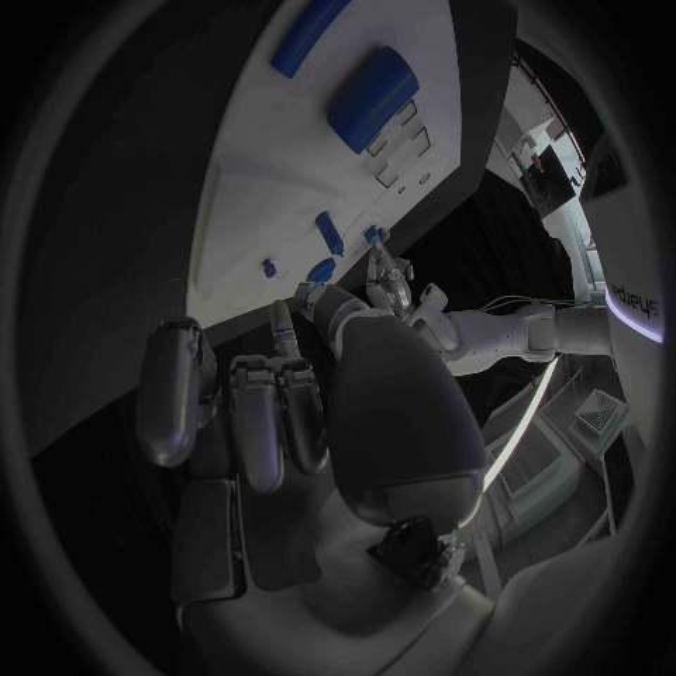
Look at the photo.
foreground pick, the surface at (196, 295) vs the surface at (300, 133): surface at (300, 133)
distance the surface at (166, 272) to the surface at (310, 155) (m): 0.150
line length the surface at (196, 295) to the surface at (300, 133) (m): 0.166
